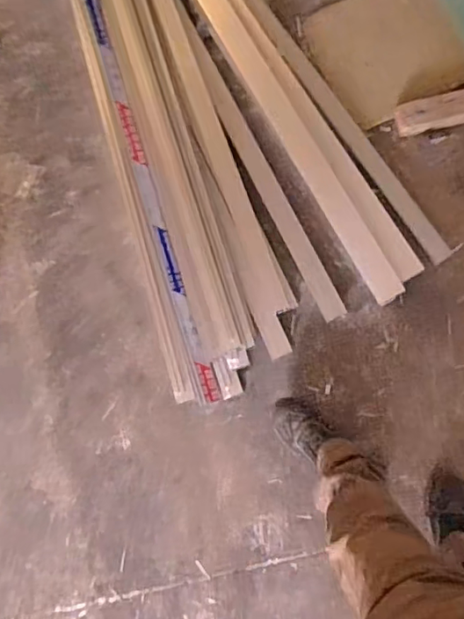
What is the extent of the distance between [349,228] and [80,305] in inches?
26.48

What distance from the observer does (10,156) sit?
55.41 inches

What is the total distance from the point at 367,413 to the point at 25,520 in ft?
2.718

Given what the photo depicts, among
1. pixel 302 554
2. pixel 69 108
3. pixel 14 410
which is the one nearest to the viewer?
pixel 302 554

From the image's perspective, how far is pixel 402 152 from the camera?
1303 millimetres

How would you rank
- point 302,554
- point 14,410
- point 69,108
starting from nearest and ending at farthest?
point 302,554
point 14,410
point 69,108

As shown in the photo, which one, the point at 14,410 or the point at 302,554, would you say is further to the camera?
the point at 14,410

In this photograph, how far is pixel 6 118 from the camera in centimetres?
140.9

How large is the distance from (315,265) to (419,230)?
0.821ft

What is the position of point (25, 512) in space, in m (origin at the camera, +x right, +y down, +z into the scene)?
(-0.482, 0.472, 1.298)

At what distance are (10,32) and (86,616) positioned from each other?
146.7 centimetres

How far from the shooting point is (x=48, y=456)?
1305 mm

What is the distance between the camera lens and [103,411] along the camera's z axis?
51.93 inches

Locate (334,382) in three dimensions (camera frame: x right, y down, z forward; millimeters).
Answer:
(233, 165, 1260)

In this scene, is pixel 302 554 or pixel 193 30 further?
pixel 193 30

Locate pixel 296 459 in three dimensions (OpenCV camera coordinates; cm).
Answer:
(14.5, 33.5, 124.3)

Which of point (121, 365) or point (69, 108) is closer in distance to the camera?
point (121, 365)

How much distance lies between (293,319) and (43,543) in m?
0.772

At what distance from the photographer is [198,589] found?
122.1 centimetres

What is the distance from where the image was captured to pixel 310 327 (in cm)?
127.1

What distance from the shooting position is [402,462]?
3.988 ft

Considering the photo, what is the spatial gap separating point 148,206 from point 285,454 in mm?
656

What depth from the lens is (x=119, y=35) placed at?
4.464 ft
